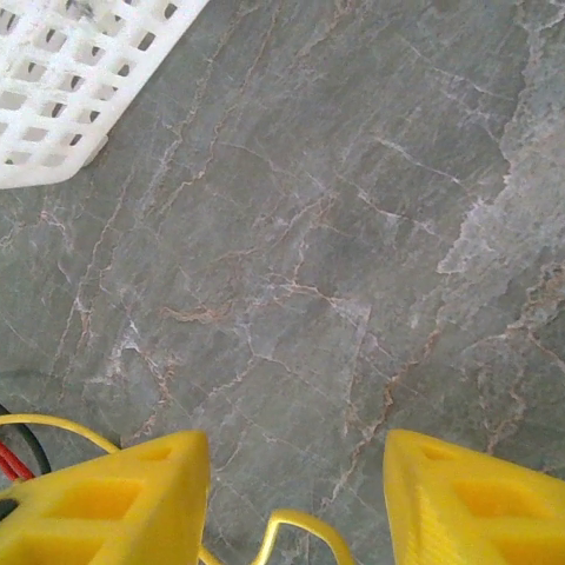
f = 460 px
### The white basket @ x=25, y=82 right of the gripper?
no

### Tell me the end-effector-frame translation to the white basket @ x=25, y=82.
left 7.2 cm, up 6.6 cm, forward 6.3 cm

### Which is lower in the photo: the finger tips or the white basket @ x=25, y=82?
the finger tips

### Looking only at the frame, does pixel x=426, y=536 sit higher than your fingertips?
no

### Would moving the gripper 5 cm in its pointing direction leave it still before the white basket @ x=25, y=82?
yes

